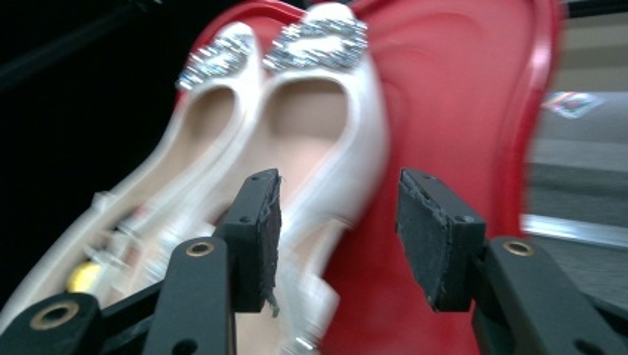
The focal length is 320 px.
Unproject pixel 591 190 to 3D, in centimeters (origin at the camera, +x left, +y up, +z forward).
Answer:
(-48.2, -2.3, 55.3)

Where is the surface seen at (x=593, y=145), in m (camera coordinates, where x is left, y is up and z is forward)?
(-0.542, 0.061, 0.619)

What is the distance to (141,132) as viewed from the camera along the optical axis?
68.5cm

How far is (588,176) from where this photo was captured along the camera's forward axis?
57.4 centimetres

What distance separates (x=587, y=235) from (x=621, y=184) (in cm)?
13.3

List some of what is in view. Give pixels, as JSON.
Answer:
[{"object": "glittering toe ornaments", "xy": [319, 39]}]

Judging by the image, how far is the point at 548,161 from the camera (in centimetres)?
62.0

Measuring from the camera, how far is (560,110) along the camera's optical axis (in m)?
0.71

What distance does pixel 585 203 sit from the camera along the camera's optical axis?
0.54 meters

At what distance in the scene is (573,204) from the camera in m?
0.54

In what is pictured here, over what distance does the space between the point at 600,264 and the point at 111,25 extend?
889mm

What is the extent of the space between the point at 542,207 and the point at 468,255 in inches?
23.77

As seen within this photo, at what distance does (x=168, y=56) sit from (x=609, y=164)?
2.877 ft

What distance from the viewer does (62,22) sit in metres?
0.53

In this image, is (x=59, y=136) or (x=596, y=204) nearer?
(x=596, y=204)

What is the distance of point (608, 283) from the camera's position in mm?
448
